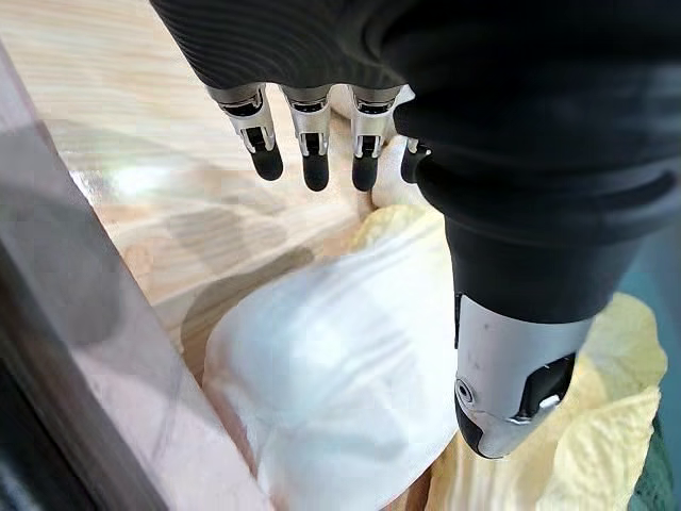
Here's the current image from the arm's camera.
In this image, the depth of pixel 188,286 is roughly 7.6 inches.
From where the picture was taken, pixel 365,73 is about 3.5 inches away.
Relative to the camera, pixel 362,170 sits at a depth of 7.3 inches.
Seen from the camera, pixel 370,75 lies at a depth of 3.5 inches.
The nearer to the camera, of pixel 269,251 and pixel 140,348, is pixel 140,348.
The z-distance from the camera to pixel 393,39 is 2.1 inches.
